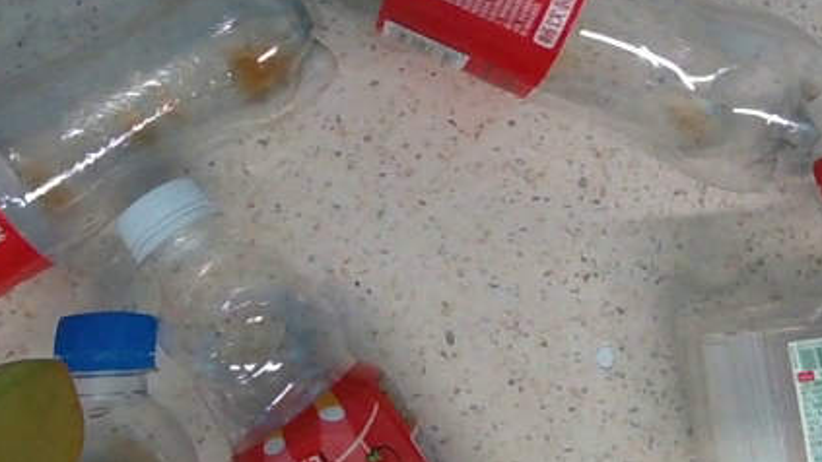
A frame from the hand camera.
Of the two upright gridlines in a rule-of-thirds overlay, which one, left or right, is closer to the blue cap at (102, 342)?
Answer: Left.
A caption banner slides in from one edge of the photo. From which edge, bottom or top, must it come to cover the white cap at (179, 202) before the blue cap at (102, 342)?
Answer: Top.
